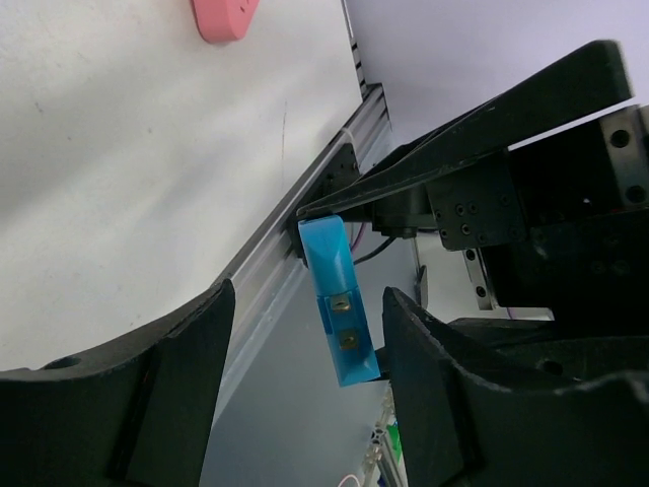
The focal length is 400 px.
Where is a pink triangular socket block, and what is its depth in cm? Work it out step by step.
Location: (224, 20)
Endpoints: (197, 21), (250, 21)
Size in pixels = 250 − 197 = 53 px
Physical size ≈ 4.4 cm
Distance = focal length × physical size ÷ size in pixels = 400 × 4.4 ÷ 53 = 33.2 cm
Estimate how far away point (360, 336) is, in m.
0.143
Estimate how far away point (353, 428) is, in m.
0.659
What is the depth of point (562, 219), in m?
0.166
